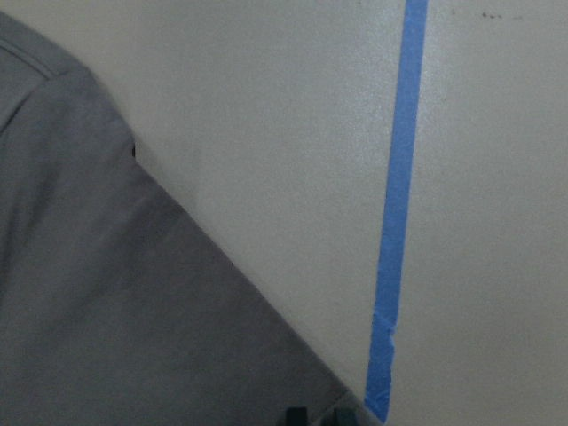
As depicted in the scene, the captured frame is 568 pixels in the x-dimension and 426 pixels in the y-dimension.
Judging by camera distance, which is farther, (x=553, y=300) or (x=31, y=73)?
(x=31, y=73)

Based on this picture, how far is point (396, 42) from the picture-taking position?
192mm

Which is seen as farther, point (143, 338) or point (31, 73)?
point (31, 73)

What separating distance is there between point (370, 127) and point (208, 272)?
0.318 ft

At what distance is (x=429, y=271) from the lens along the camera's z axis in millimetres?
173

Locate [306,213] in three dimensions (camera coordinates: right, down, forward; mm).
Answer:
(9, 1, 179)

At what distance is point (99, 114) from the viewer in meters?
0.190

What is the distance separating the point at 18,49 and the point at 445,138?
206 mm

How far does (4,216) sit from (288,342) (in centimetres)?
13.7

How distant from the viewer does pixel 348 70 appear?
7.50 inches

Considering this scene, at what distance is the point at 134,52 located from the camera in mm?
196

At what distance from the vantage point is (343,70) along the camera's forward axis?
19.0cm

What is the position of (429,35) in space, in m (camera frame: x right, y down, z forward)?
(0.067, -0.082, 0.192)

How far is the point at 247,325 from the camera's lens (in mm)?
172

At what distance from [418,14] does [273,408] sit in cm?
18.7

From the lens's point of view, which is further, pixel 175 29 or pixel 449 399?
pixel 175 29

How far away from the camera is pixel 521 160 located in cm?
18.1

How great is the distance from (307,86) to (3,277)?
0.158 meters

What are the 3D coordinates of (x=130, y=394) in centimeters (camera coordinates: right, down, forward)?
(-6.4, 7.5, 16.8)

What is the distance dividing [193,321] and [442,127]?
13.9 centimetres

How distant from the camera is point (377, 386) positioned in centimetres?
16.6
